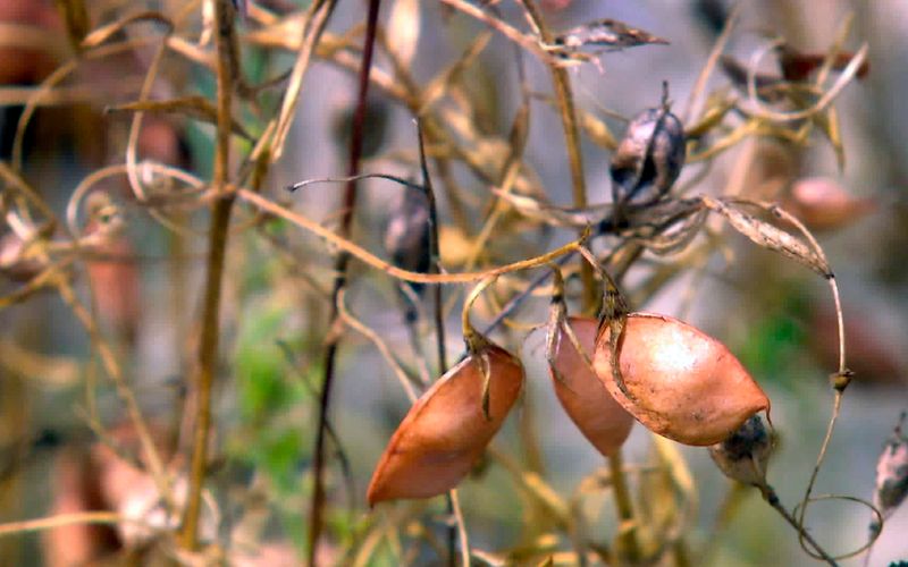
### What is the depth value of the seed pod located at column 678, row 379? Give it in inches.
3.8 inches

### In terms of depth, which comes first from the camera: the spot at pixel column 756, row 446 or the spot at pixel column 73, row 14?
the spot at pixel column 756, row 446

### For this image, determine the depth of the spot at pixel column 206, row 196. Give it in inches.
4.9 inches

